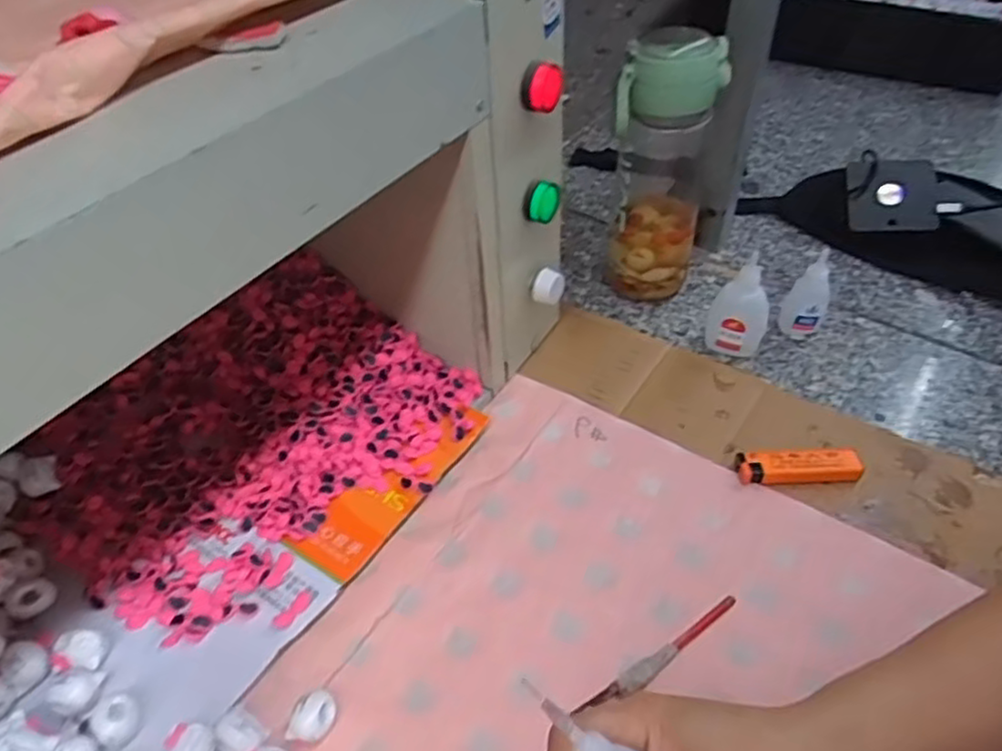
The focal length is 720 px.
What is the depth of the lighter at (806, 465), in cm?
49.9
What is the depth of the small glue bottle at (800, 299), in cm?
60.5
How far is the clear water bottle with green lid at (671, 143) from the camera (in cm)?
61.4
